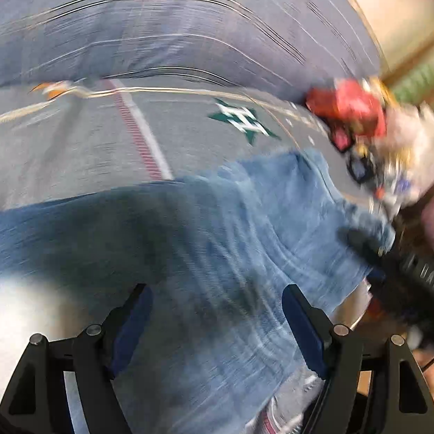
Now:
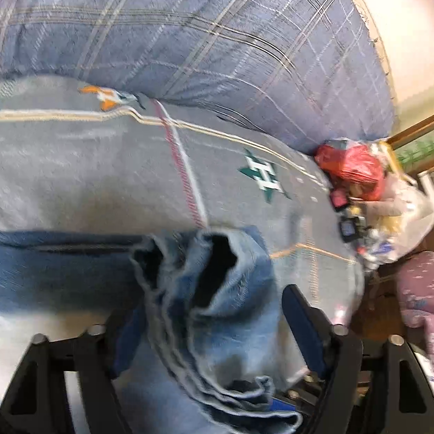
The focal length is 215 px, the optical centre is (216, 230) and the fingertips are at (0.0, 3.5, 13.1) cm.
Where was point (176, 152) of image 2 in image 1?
[127, 112]
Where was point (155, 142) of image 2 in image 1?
[102, 109]
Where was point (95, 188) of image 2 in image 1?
[42, 164]
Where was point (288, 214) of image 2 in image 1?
[279, 154]
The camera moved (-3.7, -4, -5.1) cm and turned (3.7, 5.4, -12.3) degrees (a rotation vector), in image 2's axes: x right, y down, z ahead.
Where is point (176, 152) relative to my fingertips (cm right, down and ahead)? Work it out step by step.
Match in image 1: (127, 112)
Lens distortion: too large to triangulate
Depth by eye ~ 24.1 cm
Right of the camera ~ -4.7 cm
Down from the camera ~ -9.3 cm
From the fingertips = (right, down, depth) - fingertips = (-4.7, -9.3, 24.1) - (0.0, 3.5, 13.1) = (-4.7, -12.8, 11.0) cm
Between the fingers? no
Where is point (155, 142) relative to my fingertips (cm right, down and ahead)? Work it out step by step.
Match in image 1: (102, 109)
Lens distortion: too large to triangulate
Depth by eye ~ 22.7 cm
Right of the camera ~ -7.1 cm
Down from the camera ~ -10.2 cm
From the fingertips = (right, down, depth) - fingertips = (-7.1, -10.2, 22.7) - (0.0, 3.5, 13.1) = (-7.1, -13.7, 9.6) cm
Between the fingers? no
